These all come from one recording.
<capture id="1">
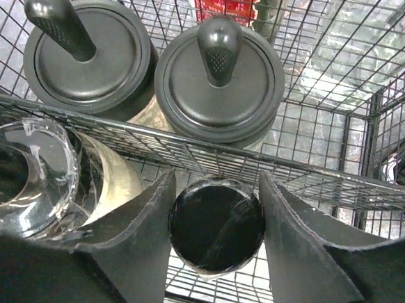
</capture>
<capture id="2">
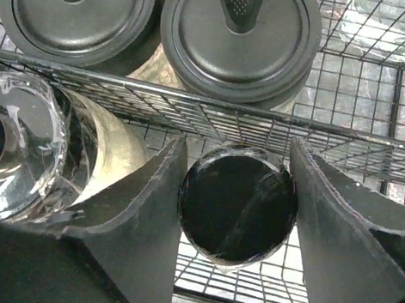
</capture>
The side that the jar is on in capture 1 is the left.
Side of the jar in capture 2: left.
